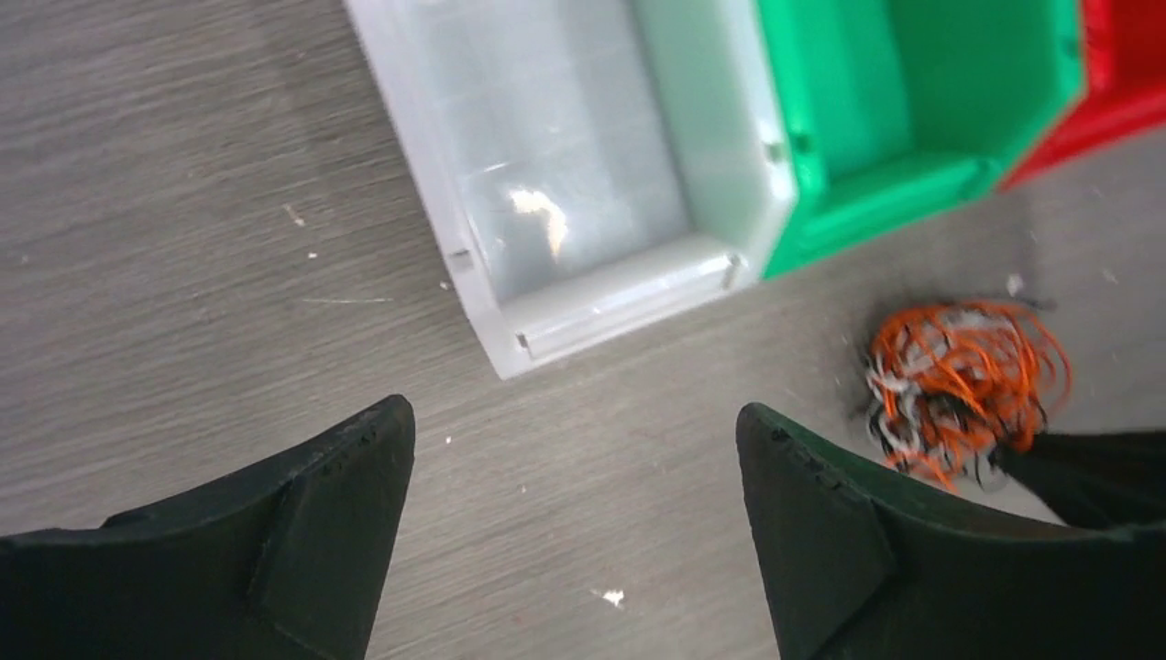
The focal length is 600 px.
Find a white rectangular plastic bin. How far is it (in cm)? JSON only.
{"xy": [585, 113], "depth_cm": 25.9}
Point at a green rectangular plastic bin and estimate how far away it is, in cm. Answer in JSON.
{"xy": [928, 85], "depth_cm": 27.1}
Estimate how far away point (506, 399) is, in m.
0.282
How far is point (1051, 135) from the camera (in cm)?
23.6
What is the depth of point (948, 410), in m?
0.288
